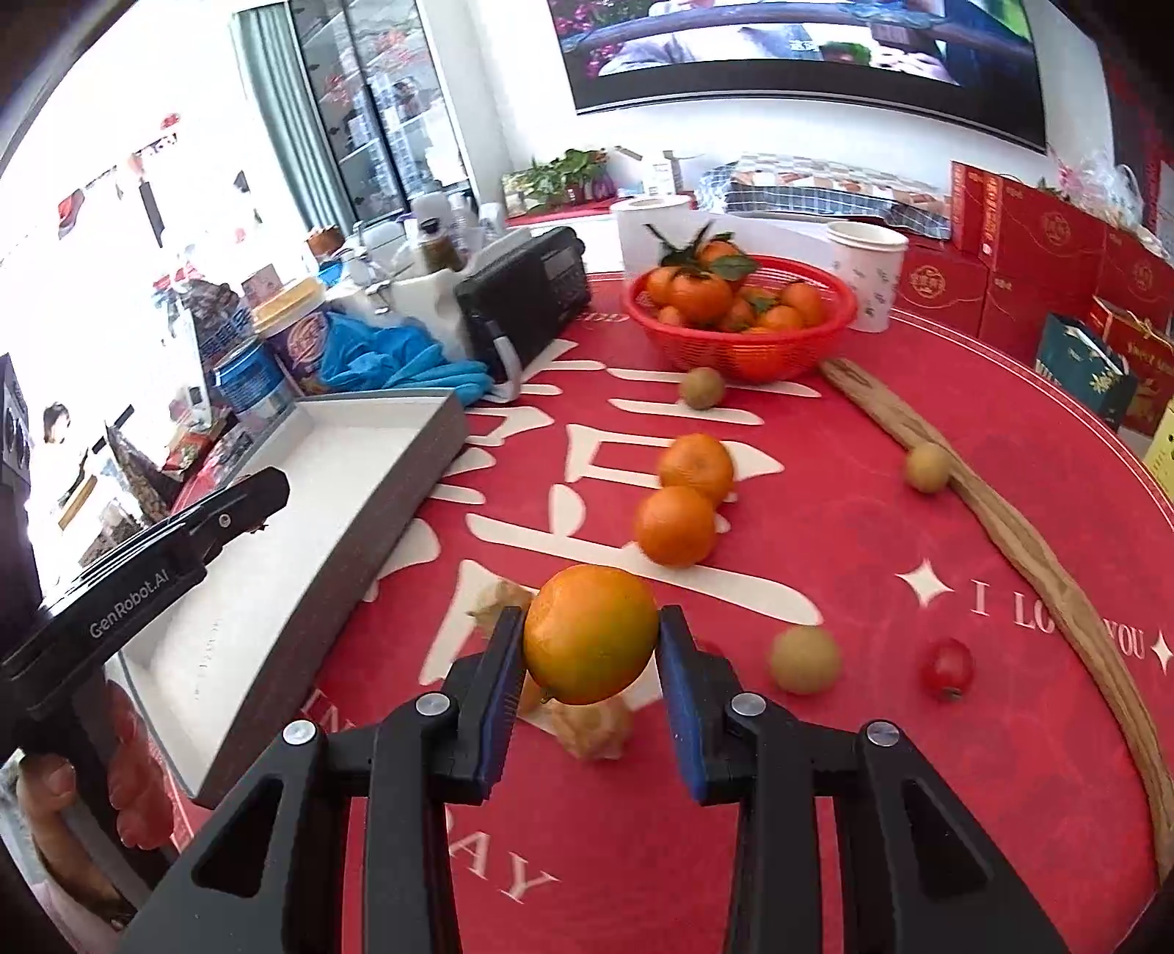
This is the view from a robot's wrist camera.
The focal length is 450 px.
Does the brown round fruit at pixel x=806, y=658 appear to the left or to the right of the husked fruit at pixel x=596, y=726 in the frame?
=> right
In comparison to the brown round fruit at pixel x=806, y=658, how is the black radio placed relative to the camera: farther or closer?
=> farther
Pick the greenish tinge as your reference: is the brown round fruit at pixel x=806, y=658 to the left or to the right in the frame?
=> right
Which is it for the small brown fruit at pixel x=927, y=469 to reach the black radio: farther from the camera, or closer to it?
=> farther
I need the cherry tomato at pixel x=946, y=668 at the husked fruit at pixel x=596, y=726. Do I move it left or right in the picture?
=> left
If you use the small brown fruit at pixel x=927, y=469 as a reference, is the husked fruit at pixel x=596, y=726 on the left or the right in the photo?
=> left
Which way in the image, up or down, should the robot move the small brown fruit at pixel x=927, y=469 to put it at the greenish tinge?
=> down
To end up at the black radio, should the small brown fruit at pixel x=927, y=469 be nudged left or right?
=> left
